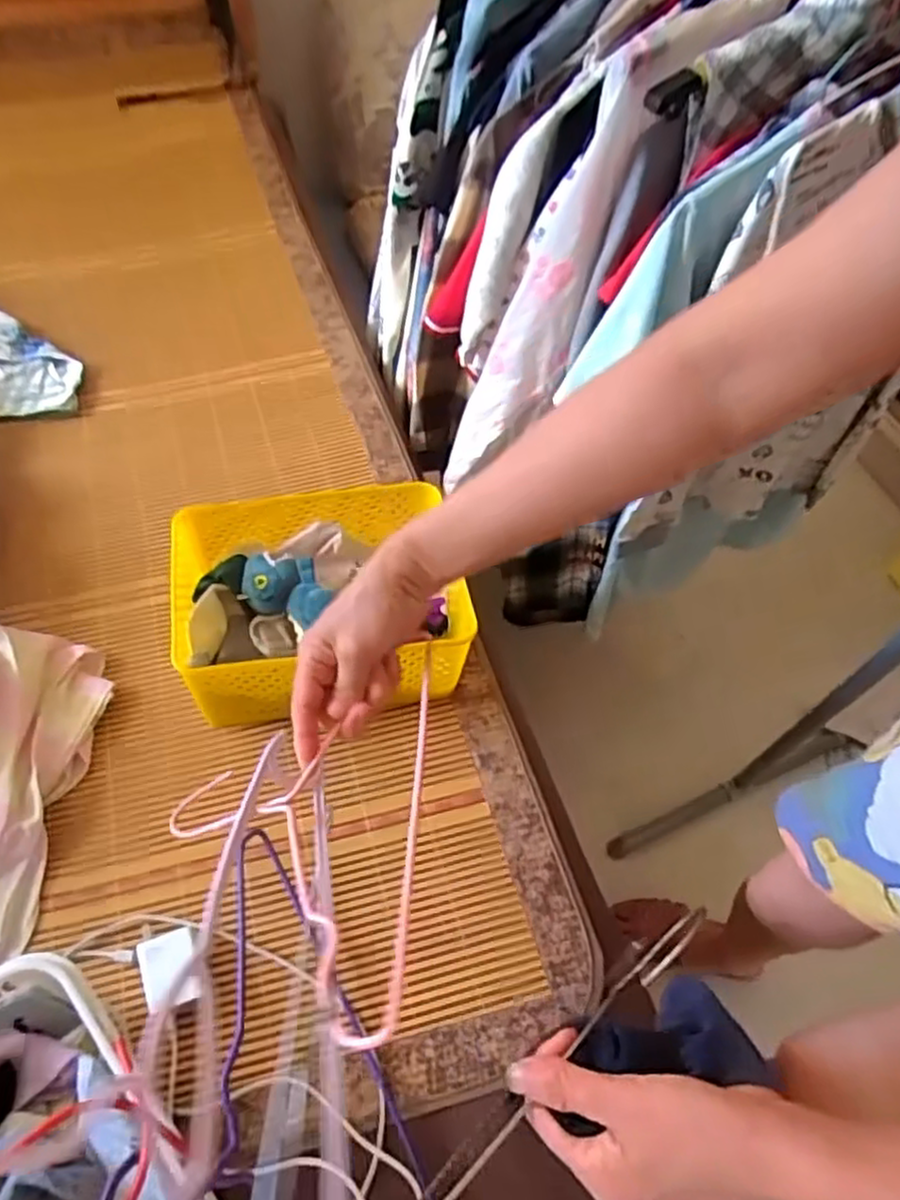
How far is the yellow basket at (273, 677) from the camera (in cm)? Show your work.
Opposite edges: (168, 616), (476, 616)
True size ≈ 32.2 cm
Size in pixels = 476 − 168 = 308 px
Focal length ≈ 710 px
Distance from the camera = focal length × true size ÷ size in pixels = 710 × 32.2 ÷ 308 = 74.2 cm
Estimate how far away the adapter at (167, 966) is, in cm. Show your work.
Opposite edges: (165, 932), (180, 1006)
True size ≈ 6.4 cm
Size in pixels = √((180 − 165)² + (1006 − 932)²) = 76 px
Distance from the camera = focal length × true size ÷ size in pixels = 710 × 6.4 ÷ 76 = 59.8 cm
